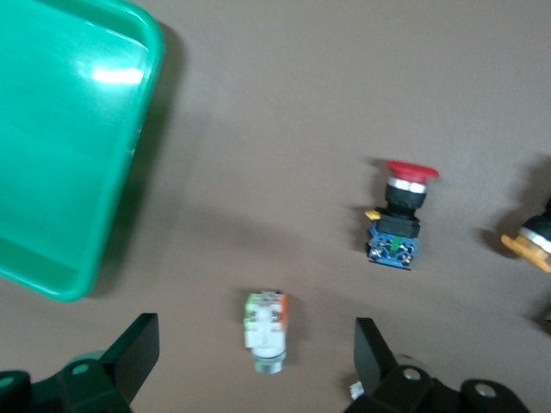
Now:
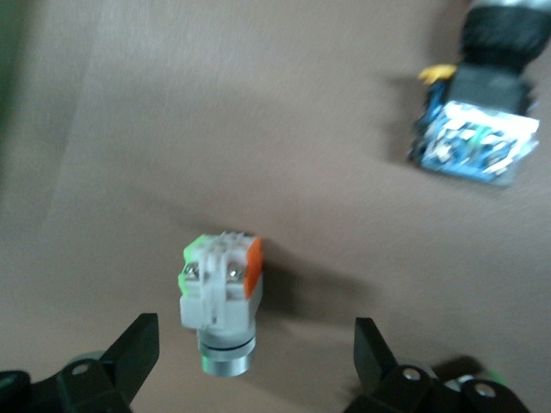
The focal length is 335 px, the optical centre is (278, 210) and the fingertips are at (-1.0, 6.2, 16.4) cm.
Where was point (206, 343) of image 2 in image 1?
[258, 355]
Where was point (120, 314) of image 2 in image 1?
[199, 340]
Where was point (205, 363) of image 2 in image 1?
[256, 366]
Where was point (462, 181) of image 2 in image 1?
[389, 267]
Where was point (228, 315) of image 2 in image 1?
[272, 340]
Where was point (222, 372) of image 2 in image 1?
[267, 371]
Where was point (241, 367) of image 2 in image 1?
[277, 368]
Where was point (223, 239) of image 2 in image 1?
[266, 296]
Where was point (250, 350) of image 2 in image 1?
[283, 358]
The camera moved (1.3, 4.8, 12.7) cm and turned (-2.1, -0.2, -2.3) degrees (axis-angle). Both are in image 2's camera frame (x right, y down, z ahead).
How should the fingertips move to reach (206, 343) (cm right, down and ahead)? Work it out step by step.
In image 1: (258, 355)
Lens distortion: small
With the camera's turn undone = (258, 355) rotated by (2.1, 0.2, 2.3) degrees = (254, 340)
Shift in x = 254 − 206 = 48 px
Pixels from centre = 254 − 278 = -24 px
Depth = (focal length × move right − pixels from centre × move ahead) ÷ shift = (335 × 1.3 − (-24) × 12.7) ÷ 48 = (435.5 − (-304.8)) ÷ 48 = 740.3 ÷ 48 = 15.4 cm
Right of the camera = (x − centre x) × depth ÷ focal length = (206 − 278) × 15.4 ÷ 335 = -3.3 cm
Down from the camera = (y − centre y) × depth ÷ focal length = (343 − 210) × 15.4 ÷ 335 = 6.1 cm
From the fingertips = (right, down, depth) − fingertips = (-3.3, 6.1, 15.4) − (-1.0, 6.2, 16.4) = (-2.3, -0.1, -1.0) cm
If I closed now, would that point be between the fingertips? maybe
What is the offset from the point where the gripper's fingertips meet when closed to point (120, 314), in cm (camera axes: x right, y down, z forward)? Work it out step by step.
In image 1: (199, 340)
Lens distortion: small
With the camera's turn undone = (199, 340) rotated by (2.1, 0.2, 2.3) degrees = (196, 323)
Shift in x = 196 − 120 = 76 px
Pixels from centre = 196 − 278 = -82 px
Depth = (focal length × move right − pixels from centre × move ahead) ÷ shift = (335 × 1.3 − (-82) × 12.7) ÷ 76 = (435.5 − (-1041.4)) ÷ 76 = 1476.9 ÷ 76 = 19.4 cm
Right of the camera = (x − centre x) × depth ÷ focal length = (120 − 278) × 19.4 ÷ 335 = -9.1 cm
Down from the camera = (y − centre y) × depth ÷ focal length = (314 − 210) × 19.4 ÷ 335 = 6.0 cm
From the fingertips = (right, down, depth) − fingertips = (-9.1, 6.0, 19.4) − (-1.0, 6.2, 16.4) = (-8.1, -0.2, 3.0) cm
If I closed now, would that point be between the fingertips? no
